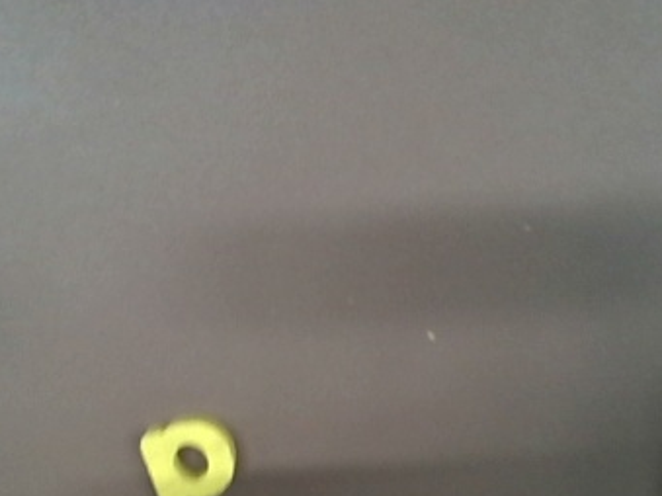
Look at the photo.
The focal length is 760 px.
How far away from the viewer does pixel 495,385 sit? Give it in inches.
Approximately 8.8 inches.
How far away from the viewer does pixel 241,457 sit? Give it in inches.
Approximately 8.7 inches.
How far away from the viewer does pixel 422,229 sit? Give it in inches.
Approximately 8.5 inches.
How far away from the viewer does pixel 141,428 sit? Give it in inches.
Approximately 8.6 inches.
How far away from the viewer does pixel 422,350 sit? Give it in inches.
Approximately 8.7 inches.
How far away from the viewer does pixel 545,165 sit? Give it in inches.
Approximately 8.5 inches.
